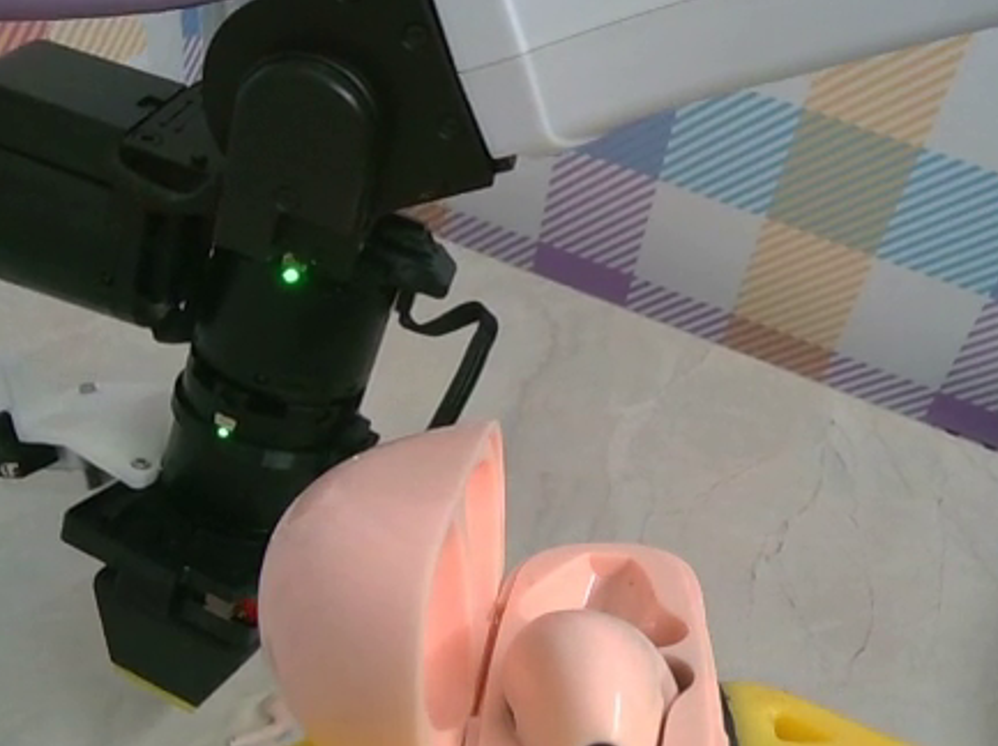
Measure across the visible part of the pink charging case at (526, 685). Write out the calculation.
Physical size ~ 3.4 cm
Edge pixels: (283, 689), (718, 683)
Size in pixels = sqrt((718 - 283)**2 + (689 - 683)**2) = 435 px
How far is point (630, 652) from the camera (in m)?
0.068
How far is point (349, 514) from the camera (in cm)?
6.7
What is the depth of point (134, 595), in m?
0.281
